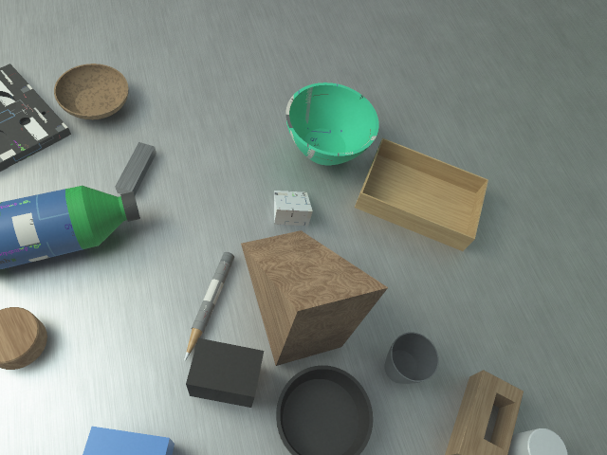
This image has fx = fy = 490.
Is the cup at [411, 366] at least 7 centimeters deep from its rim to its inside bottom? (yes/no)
No.
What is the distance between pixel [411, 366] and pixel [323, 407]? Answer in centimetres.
10
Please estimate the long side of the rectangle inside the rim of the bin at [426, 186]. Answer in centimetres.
14
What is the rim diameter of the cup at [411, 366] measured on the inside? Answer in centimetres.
5
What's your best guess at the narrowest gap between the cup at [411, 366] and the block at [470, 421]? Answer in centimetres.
5
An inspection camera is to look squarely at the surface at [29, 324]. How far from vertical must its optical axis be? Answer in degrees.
0
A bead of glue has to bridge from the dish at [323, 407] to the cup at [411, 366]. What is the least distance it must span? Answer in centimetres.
3
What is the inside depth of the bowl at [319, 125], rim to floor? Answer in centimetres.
5
